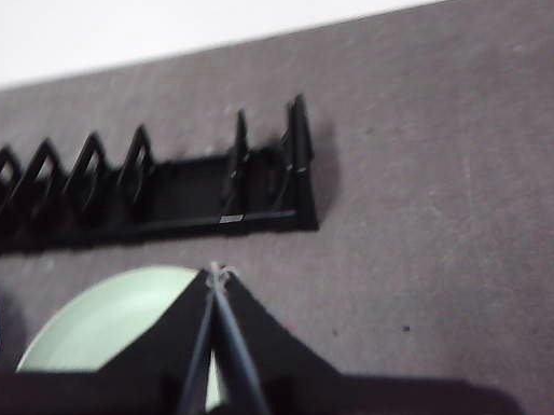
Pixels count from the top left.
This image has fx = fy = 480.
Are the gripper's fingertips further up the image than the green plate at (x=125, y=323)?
Yes.
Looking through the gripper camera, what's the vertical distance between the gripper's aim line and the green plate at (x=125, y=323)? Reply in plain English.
Around 7.9 in down, I think.
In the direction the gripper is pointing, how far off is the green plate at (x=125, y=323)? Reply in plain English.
The green plate at (x=125, y=323): 9.7 in.
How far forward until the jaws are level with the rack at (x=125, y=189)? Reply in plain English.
About 13.1 in, forward only.
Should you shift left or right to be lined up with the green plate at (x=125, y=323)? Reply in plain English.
Hmm, left.
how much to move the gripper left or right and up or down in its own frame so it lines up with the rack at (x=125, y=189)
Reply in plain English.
Go 3.7 in left and 4.1 in down.
